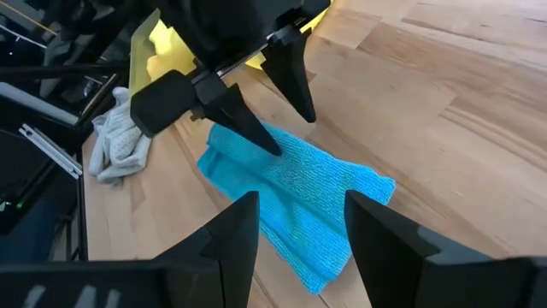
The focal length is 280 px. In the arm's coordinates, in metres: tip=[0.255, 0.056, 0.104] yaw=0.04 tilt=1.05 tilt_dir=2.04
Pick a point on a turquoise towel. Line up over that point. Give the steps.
Turquoise towel: pixel (300, 193)
Where the gripper would land: (390, 255)
Offset right in the picture ≈ -0.058 m
Offset up in the picture ≈ 0.053 m
Picture right, in the arm's axes = (cos(yaw), sin(yaw)) = (cos(0.04), sin(0.04)) = (0.999, 0.040)
Picture up, in the arm's axes = (-sin(yaw), cos(yaw)) = (-0.040, 0.999)
Move = offset right · picture right + offset up · picture up = -0.058 · (0.999, 0.040) + 0.053 · (-0.040, 0.999) = (-0.060, 0.051) m
New position = tip + move = (0.255, 0.056) + (-0.060, 0.051) = (0.195, 0.107) m
Distance to move = √((-0.060)² + 0.051²) = 0.079 m
Lined up already (within 0.02 m)? 0.079 ≥ 0.02, so no
